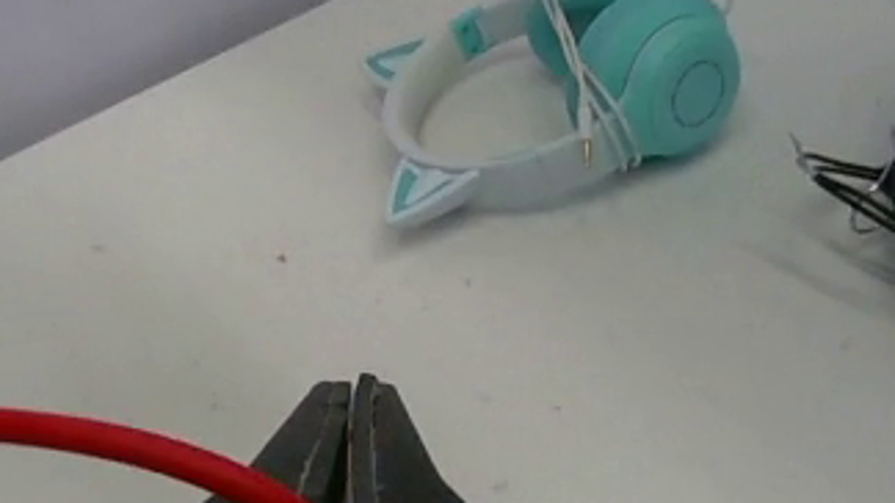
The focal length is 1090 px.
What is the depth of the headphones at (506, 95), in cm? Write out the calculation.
Actual size: about 18.0 cm
Edge pixels: (387, 137), (724, 20)
Size in pixels = sqrt((724 - 387)^2 + (137 - 20)^2) = 357 px
Distance from the camera = focal length * actual size / size in pixels = 1090 * 18.0 / 357 = 55.0 cm
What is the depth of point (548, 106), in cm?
61.4
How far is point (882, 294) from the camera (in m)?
0.448
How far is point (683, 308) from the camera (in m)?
0.469
